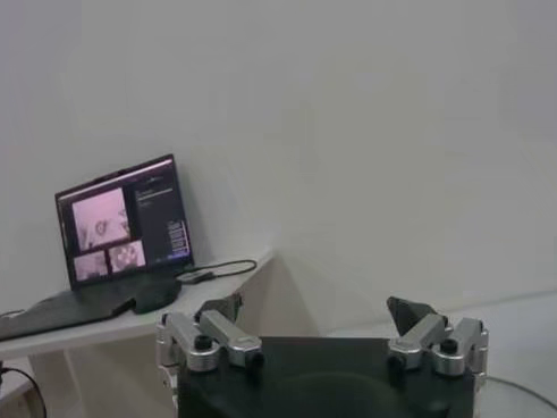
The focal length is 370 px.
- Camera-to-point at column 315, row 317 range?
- 81.0 centimeters
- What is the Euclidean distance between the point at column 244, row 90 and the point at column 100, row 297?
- 51.2 centimeters
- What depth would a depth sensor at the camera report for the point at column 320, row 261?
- 79.3 centimeters
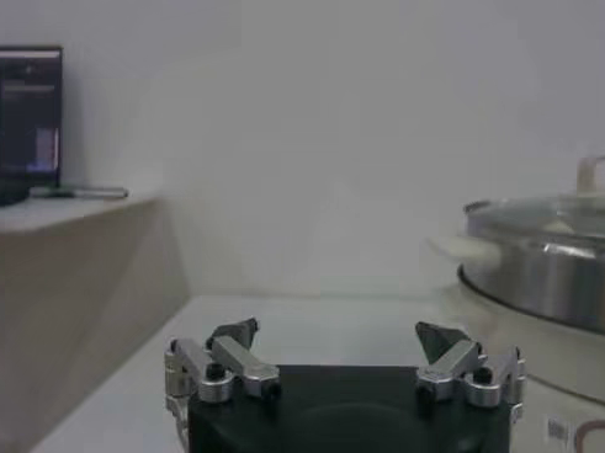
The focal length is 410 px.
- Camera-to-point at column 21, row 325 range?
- 88.4 centimeters
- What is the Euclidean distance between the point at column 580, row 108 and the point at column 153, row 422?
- 79.6 centimeters
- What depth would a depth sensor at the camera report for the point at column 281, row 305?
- 74.1 centimeters
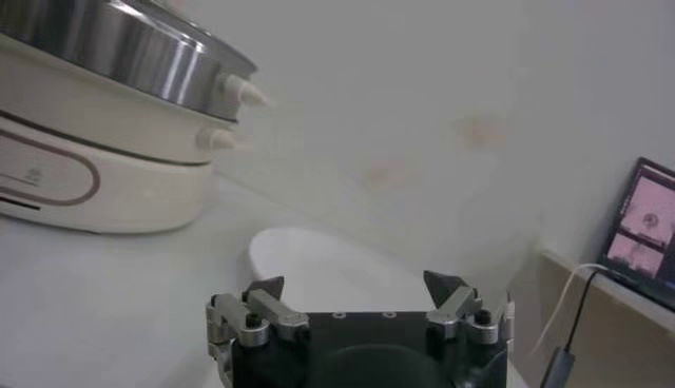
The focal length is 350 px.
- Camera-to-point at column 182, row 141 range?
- 35.5 centimeters
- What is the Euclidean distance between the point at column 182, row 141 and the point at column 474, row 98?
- 59.5 centimeters
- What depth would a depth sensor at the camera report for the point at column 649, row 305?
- 51.2 centimeters
